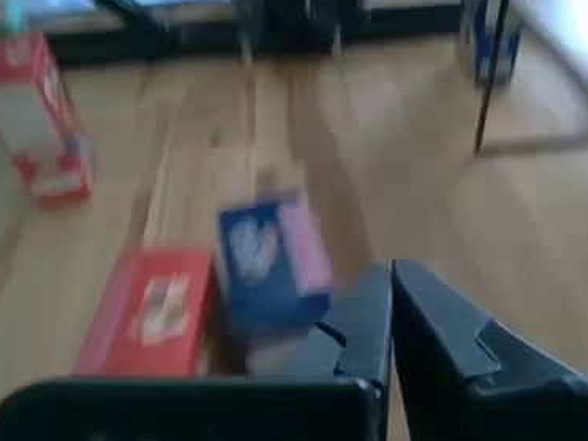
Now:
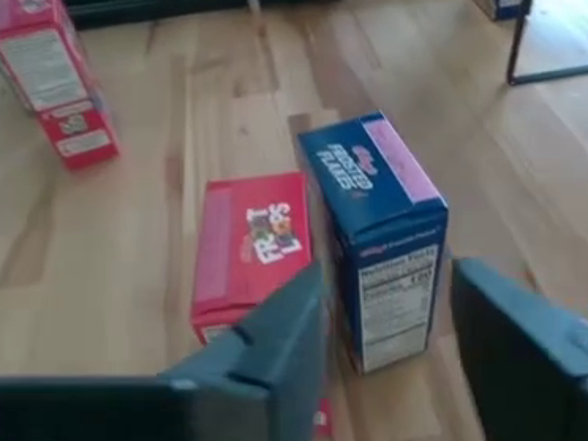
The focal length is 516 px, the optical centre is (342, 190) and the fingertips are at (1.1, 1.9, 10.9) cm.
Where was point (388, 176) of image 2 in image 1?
[285, 265]
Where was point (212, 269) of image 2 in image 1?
[98, 343]
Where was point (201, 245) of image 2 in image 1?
[98, 318]
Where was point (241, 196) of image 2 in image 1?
[147, 271]
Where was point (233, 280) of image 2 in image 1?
[111, 357]
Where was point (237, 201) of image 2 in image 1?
[143, 275]
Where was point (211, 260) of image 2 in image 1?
[100, 334]
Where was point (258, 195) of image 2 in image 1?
[164, 271]
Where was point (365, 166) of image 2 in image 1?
[266, 253]
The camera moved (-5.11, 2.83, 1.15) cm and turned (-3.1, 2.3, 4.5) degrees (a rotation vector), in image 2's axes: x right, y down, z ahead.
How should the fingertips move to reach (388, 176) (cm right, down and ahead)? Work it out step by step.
Match in image 1: (285, 265)
Lens distortion: small
With the camera's turn undone = (285, 265) rotated by (3.1, -2.3, -4.5) degrees = (269, 242)
Shift in x = 269 - 388 = -119 px
Pixels from centre = 269 - 342 = -73 px
Depth = (focal length * move right - pixels from centre * move ahead) / shift = (516 * (-5.11) - (-73) * 1.15) / (-119) = (-2636.76 - (-83.95)) / (-119) = -2552.81 / (-119) = 21.5 cm
Right of the camera = (x - centre x) * depth / focal length = (388 - 342) * 21.5 / 516 = 1.9 cm
Down from the camera = (y - centre y) * depth / focal length = (176 - 190) * 21.5 / 516 = -0.6 cm
Offset = (right, down, depth) - fingertips = (1.9, -0.6, 21.5) - (1.1, 1.9, 10.9) = (0.8, -2.5, 10.6) cm
If I closed now, would that point be between the fingertips? no
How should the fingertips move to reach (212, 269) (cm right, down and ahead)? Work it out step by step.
Match in image 1: (98, 343)
Lens distortion: small
With the camera's turn undone = (98, 343) rotated by (3.1, -2.3, -4.5) degrees = (88, 335)
Shift in x = 88 - 212 = -124 px
Pixels from centre = 88 - 342 = -254 px
Depth = (focal length * move right - pixels from centre * move ahead) / shift = (516 * (-5.11) - (-254) * 1.15) / (-124) = (-2636.76 - (-292.1)) / (-124) = -2344.66 / (-124) = 18.9 cm
Right of the camera = (x - centre x) * depth / focal length = (212 - 342) * 18.9 / 516 = -4.8 cm
Down from the camera = (y - centre y) * depth / focal length = (269 - 190) * 18.9 / 516 = 2.9 cm
Offset = (right, down, depth) - fingertips = (-4.8, 2.9, 18.9) - (1.1, 1.9, 10.9) = (-5.9, 1.0, 8.0) cm
If I closed now, would that point be between the fingertips? no
